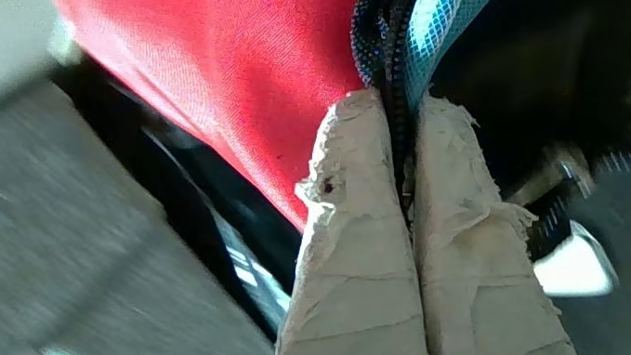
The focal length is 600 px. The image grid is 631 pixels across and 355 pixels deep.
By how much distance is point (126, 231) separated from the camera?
2.623 feet

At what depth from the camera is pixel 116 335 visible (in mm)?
787

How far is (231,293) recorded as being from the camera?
873 mm

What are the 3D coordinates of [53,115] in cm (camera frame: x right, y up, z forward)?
(-32.8, 7.8, 76.4)

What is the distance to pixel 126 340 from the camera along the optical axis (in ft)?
2.602

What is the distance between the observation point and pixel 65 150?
76.8 cm

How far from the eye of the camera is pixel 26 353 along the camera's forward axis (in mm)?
735

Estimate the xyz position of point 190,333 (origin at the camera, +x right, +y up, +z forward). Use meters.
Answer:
(-0.170, -0.211, 0.836)

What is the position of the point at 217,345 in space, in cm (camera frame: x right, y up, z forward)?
(-13.5, -23.3, 85.3)

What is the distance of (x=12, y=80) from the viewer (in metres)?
0.746

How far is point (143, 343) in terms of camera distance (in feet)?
2.637

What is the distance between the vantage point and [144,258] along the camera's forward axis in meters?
0.811
